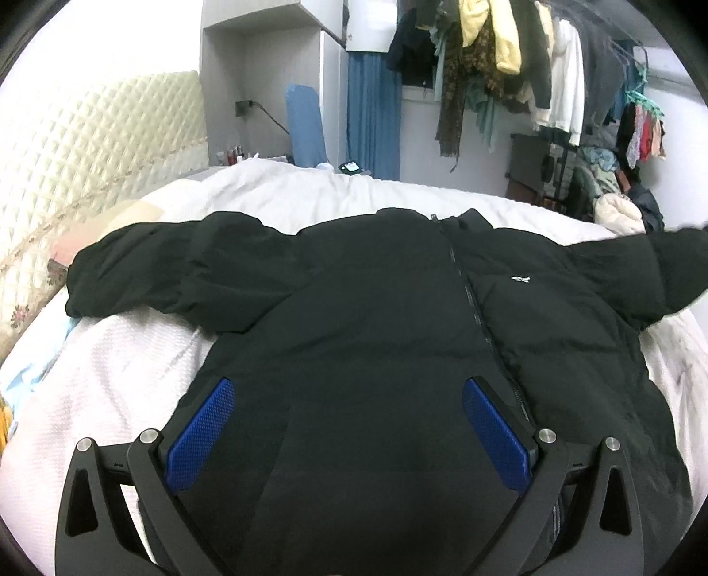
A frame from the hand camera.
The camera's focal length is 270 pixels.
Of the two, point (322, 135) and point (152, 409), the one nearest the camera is point (152, 409).
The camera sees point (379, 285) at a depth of thirty-three centimetres.
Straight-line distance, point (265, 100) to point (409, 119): one hundred eighteen centimetres.
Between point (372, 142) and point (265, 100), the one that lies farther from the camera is point (372, 142).
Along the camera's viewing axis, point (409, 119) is one hundred seventy-seven centimetres out.
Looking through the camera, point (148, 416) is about nineteen centimetres away.
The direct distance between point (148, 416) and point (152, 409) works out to one centimetre.
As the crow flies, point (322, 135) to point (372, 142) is eighty-six centimetres.
